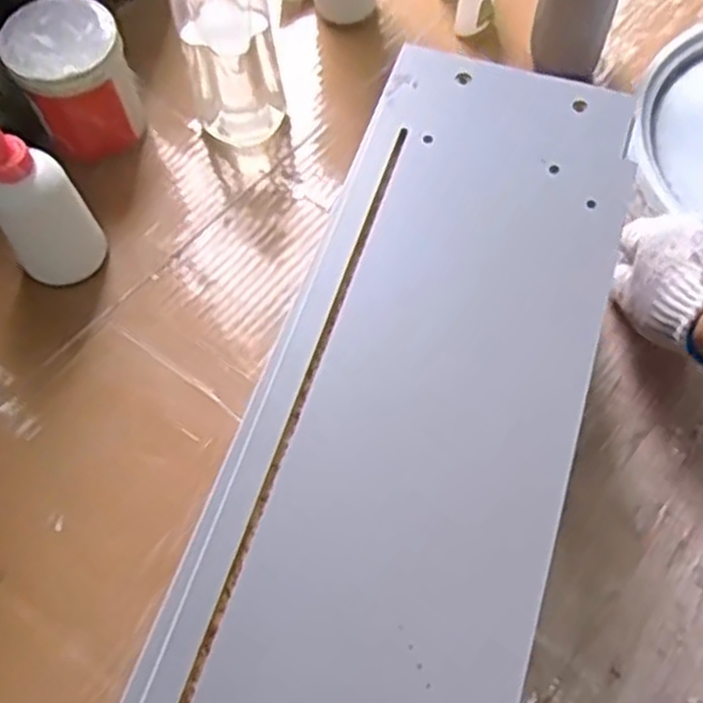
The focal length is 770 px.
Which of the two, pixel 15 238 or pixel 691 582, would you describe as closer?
pixel 691 582

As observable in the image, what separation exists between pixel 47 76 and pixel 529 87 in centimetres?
36.2

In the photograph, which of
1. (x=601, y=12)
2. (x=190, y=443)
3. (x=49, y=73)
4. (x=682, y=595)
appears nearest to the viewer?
(x=682, y=595)

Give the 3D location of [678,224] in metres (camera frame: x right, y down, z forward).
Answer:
(0.214, -0.082, 0.499)

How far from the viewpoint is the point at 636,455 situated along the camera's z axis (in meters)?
0.518

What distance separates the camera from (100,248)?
1.982 ft

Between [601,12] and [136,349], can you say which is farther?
[601,12]

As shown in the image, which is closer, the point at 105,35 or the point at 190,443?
the point at 190,443

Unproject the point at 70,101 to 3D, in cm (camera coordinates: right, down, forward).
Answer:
(-21.1, -18.6, 61.6)

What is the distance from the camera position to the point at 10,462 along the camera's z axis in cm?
53.8

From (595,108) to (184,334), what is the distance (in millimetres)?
326

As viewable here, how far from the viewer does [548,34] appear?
682mm

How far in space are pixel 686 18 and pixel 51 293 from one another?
0.620 m

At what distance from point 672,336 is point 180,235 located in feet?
1.247

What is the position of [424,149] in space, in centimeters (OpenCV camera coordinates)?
(3.6, -9.8, 38.7)

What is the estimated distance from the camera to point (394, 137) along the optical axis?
39.1cm

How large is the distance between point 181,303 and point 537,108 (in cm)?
30.7

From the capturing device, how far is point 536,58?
27.87 inches

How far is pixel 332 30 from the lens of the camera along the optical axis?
75.1 centimetres

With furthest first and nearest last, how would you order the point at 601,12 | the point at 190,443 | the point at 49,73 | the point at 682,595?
the point at 601,12, the point at 49,73, the point at 190,443, the point at 682,595

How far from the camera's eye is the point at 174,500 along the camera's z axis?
52.0 centimetres

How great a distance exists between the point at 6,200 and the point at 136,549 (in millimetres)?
251

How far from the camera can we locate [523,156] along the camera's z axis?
1.264ft
